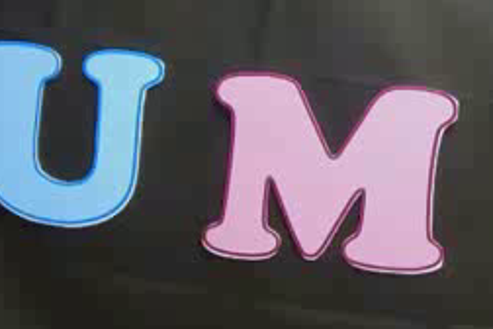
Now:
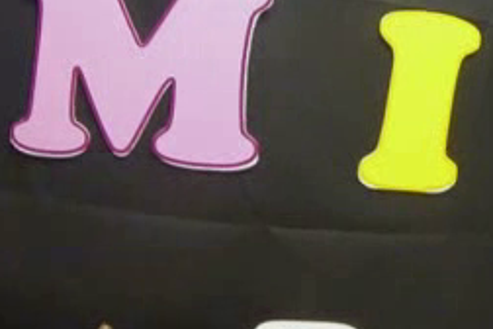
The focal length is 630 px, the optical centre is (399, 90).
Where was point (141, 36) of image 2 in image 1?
[332, 149]
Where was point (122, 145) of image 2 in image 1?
[312, 250]
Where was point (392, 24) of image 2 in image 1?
out of view
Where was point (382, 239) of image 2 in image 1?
out of view
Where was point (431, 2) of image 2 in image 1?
out of view
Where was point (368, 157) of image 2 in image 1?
out of view
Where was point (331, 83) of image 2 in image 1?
out of view
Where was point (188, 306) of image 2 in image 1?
out of view
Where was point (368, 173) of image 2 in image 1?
out of view
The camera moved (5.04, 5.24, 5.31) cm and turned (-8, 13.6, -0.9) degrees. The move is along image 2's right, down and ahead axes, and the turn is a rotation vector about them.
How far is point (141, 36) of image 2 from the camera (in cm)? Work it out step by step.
In image 1: (332, 149)
Lens distortion: too large to triangulate
Depth by eye ≈ 87.7 cm
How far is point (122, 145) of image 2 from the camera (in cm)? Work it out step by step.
In image 1: (312, 250)
Lens distortion: too large to triangulate
Depth by eye ≈ 86.5 cm
